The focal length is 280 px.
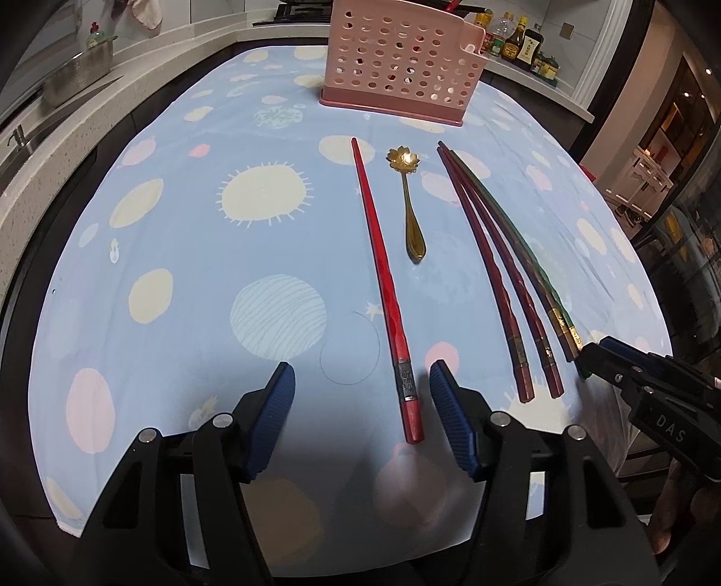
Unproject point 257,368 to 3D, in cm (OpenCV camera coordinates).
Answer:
(-4.8, 3.5, 12.0)

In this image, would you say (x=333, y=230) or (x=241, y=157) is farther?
(x=241, y=157)

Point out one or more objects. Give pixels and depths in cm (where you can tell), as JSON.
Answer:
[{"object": "pink perforated utensil holder", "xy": [397, 62], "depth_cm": 22.3}, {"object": "blue patterned tablecloth", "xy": [180, 235], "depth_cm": 14.9}, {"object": "metal colander", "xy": [76, 76]}, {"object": "red chopstick", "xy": [381, 280], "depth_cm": 15.3}, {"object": "gold flower spoon", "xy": [408, 193], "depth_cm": 19.9}]

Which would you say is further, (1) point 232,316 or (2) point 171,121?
(2) point 171,121

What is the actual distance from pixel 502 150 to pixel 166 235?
36.3 cm

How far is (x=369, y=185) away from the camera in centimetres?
19.7

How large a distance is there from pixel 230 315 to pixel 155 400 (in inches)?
2.42

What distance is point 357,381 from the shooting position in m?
0.125

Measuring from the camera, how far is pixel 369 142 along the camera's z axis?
23.1cm

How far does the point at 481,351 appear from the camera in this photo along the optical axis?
0.465ft

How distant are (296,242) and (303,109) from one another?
196mm

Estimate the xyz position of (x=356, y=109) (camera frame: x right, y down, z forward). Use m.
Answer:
(-0.005, -0.213, 0.271)

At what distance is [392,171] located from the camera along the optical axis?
21.2 centimetres

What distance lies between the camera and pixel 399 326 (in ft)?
0.459

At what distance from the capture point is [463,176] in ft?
0.736

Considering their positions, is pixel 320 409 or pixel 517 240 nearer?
pixel 320 409

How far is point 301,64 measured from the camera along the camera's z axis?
353mm

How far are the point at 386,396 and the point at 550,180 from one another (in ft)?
1.118
